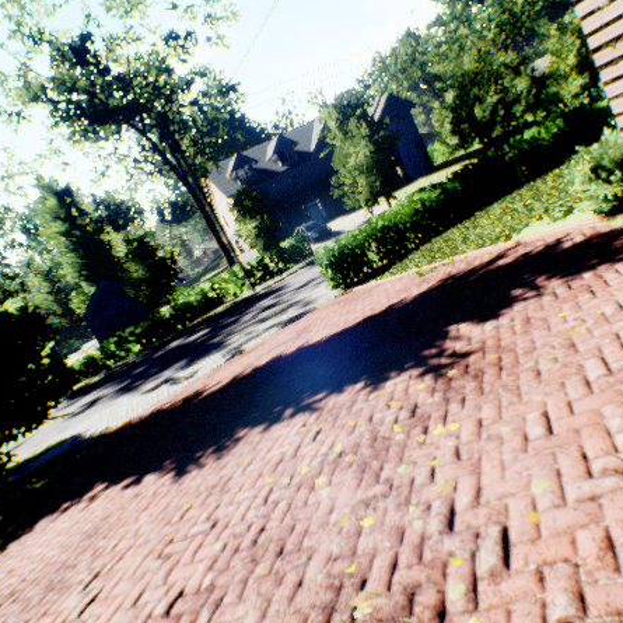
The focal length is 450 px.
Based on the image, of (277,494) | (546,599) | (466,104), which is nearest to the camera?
(546,599)

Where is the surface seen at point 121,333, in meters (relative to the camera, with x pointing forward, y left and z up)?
(29.05, 12.25, -1.35)

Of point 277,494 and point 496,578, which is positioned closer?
point 496,578

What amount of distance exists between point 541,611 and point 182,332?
1040 inches

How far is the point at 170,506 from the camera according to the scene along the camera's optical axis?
5.24 metres

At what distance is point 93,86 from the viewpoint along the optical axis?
26.3 metres

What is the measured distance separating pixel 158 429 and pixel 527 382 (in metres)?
8.19

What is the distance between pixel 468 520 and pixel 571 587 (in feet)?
2.34

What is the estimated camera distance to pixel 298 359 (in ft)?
29.3

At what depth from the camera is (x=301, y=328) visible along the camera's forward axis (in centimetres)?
1321

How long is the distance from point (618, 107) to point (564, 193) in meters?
3.46

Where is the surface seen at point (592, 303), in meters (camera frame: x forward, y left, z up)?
(4.52, -2.86, 0.10)

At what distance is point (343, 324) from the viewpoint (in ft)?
32.8

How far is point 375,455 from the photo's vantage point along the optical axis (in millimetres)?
3965

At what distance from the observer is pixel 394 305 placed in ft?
29.2

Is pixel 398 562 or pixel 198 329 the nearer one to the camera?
pixel 398 562

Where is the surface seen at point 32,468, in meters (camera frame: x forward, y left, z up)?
(13.99, 8.46, -4.71)

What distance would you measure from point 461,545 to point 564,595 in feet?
2.04

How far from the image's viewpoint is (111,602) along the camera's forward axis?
13.0 ft

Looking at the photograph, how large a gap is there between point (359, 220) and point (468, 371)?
35.1m

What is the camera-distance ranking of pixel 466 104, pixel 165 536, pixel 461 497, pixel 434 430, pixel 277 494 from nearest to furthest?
pixel 461 497
pixel 434 430
pixel 277 494
pixel 165 536
pixel 466 104

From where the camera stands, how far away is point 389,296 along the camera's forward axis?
10219mm

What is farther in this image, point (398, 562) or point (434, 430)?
point (434, 430)
